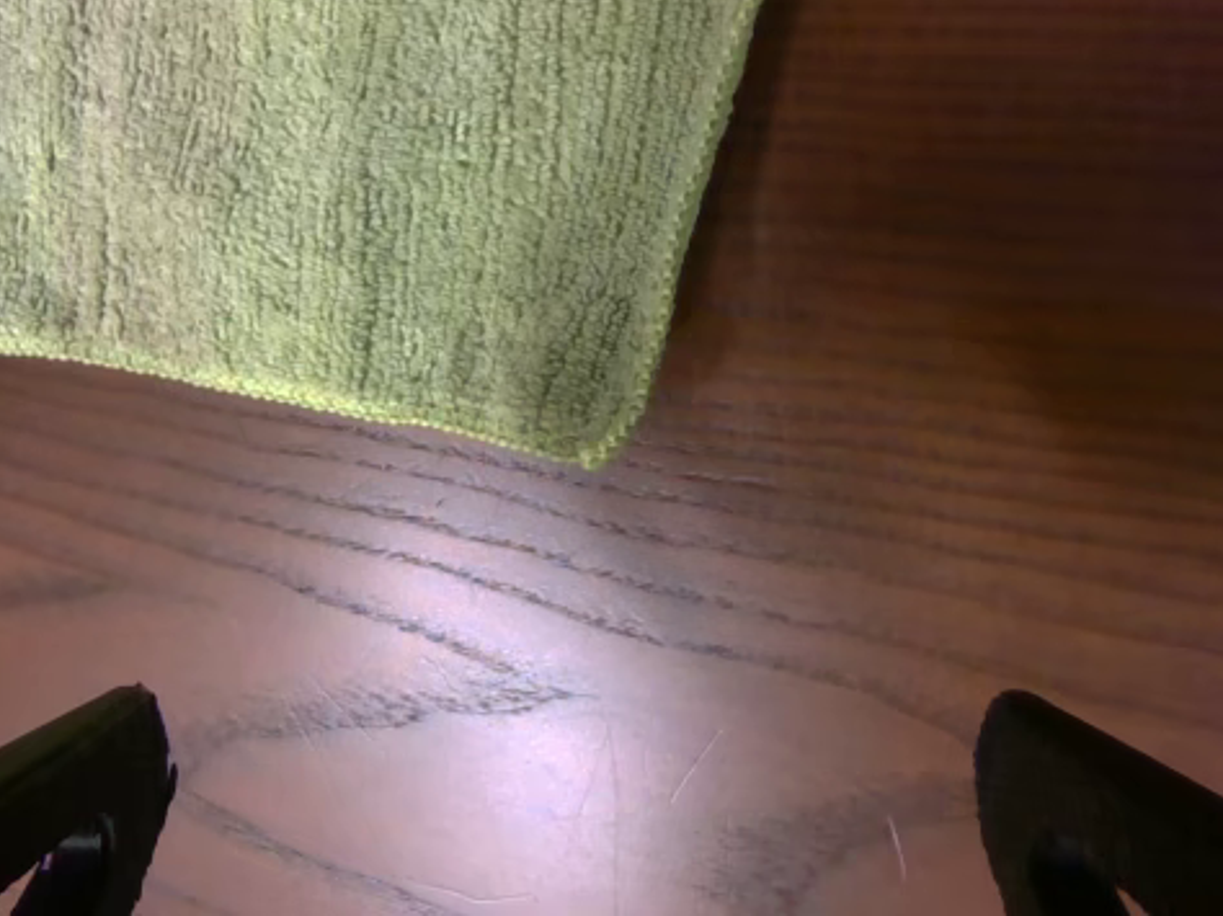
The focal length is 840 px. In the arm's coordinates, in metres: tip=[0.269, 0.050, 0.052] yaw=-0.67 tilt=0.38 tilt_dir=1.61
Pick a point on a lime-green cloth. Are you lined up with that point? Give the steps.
Lime-green cloth: pixel (323, 197)
Spot straight below the gripper: (648, 585)
Gap right in the picture ≈ -0.064 m
Gap up in the picture ≈ 0.072 m
Picture right, in the arm's axes = (cos(yaw), sin(yaw)) = (cos(-0.67), sin(-0.67)) = (0.784, -0.621)
Picture up, in the arm's axes = (-sin(yaw), cos(yaw)) = (0.621, 0.784)
Move = gap right × picture right + gap up × picture up = -0.064 × (0.784, -0.621) + 0.072 × (0.621, 0.784) = (-0.005, 0.096) m
New position = tip + move = (0.269, 0.050) + (-0.005, 0.096) = (0.264, 0.146) m
Distance to move = √((-0.005)² + 0.096²) = 0.096 m
Lined up (within 0.02 m)? 0.096 ≥ 0.02, so no
